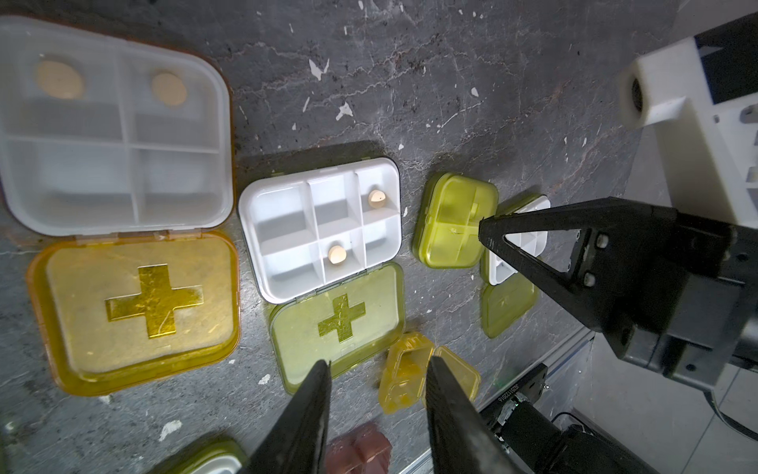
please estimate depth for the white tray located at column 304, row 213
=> 146mm
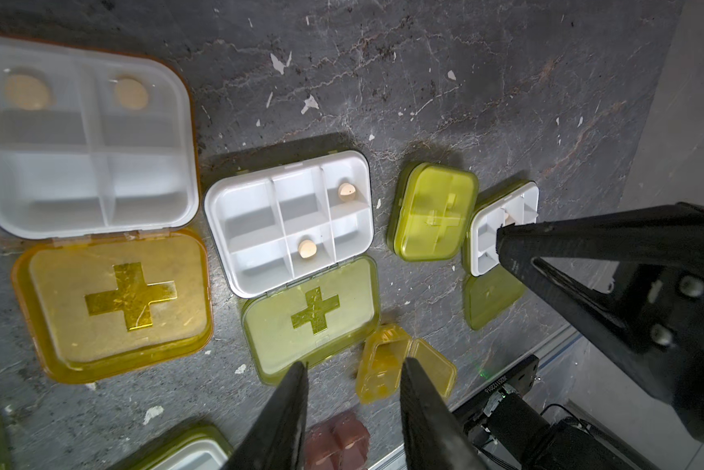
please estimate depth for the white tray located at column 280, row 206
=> 146mm
